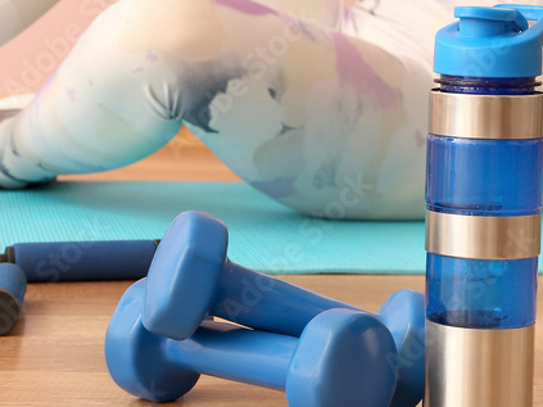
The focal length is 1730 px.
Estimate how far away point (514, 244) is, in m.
1.138
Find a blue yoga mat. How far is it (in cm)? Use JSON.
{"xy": [284, 227], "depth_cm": 192.2}
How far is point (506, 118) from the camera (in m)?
1.133
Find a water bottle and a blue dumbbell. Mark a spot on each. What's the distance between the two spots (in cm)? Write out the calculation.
Water bottle: at (484, 227), depth ≈ 113.6 cm
Blue dumbbell: at (270, 360), depth ≈ 120.1 cm
Offset across the image ≈ 17.4 cm
Depth offset = 120.1 - 113.6 = 6.5 cm
Straight-line distance = √(offset across the image² + depth offset²) = √(17.4² + 6.5²) = 18.6 cm
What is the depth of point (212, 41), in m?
1.725
